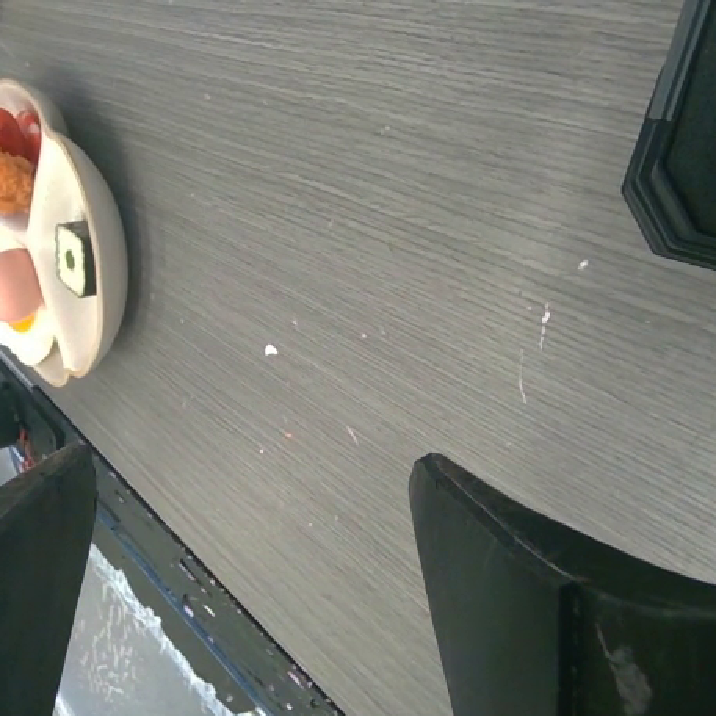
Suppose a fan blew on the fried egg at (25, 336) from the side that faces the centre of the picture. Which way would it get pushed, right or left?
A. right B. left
B
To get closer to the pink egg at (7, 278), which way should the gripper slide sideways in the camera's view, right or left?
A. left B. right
A
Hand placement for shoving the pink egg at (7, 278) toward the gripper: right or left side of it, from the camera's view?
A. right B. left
B
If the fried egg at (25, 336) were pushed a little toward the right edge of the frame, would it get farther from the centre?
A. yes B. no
B
